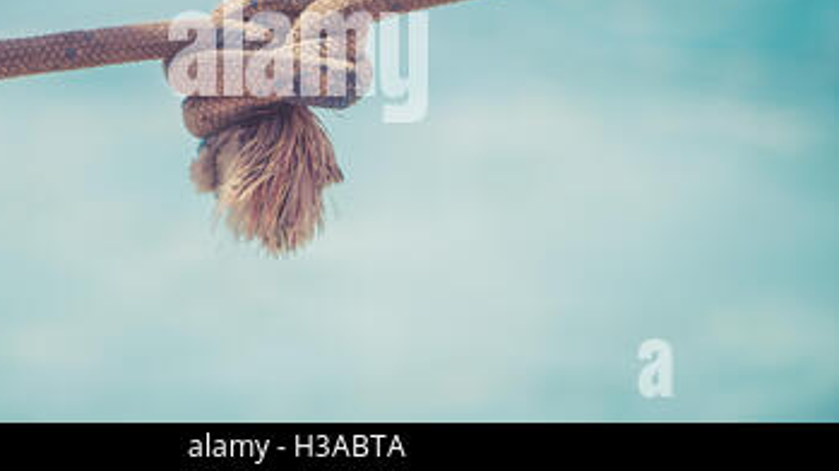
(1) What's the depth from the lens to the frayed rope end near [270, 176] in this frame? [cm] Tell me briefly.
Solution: 49.5 centimeters from the camera.
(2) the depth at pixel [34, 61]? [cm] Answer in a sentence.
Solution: I'd say 48.8 centimeters.
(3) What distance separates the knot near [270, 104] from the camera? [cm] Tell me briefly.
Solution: About 50.2 centimeters from the camera.
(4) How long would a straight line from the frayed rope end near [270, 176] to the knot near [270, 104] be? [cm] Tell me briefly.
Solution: About 2.1 centimeters apart.
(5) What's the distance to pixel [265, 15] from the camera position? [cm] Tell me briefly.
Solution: Approximately 51.1 centimeters.
